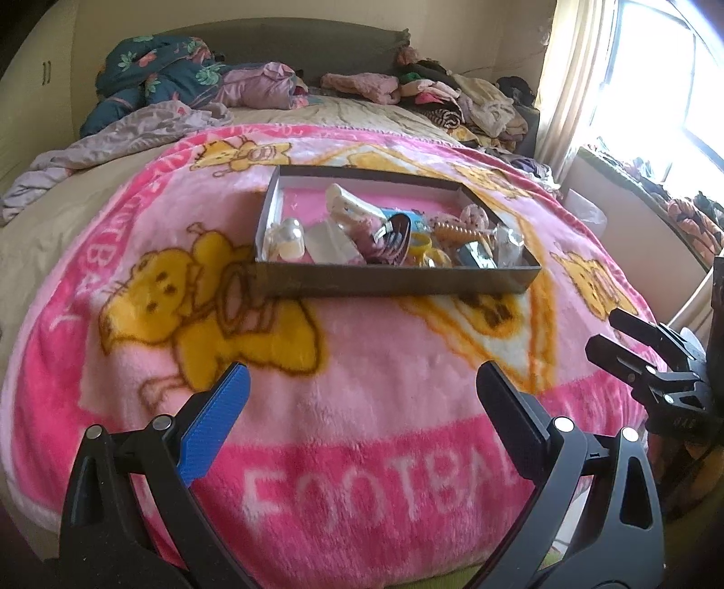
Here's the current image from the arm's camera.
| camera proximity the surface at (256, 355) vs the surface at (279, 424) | the surface at (279, 424) |
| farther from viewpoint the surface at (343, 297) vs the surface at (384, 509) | the surface at (343, 297) |
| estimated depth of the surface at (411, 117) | 1176 mm |
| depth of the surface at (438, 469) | 159 mm |
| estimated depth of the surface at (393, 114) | 1176 mm |
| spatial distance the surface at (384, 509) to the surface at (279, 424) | 90 mm |
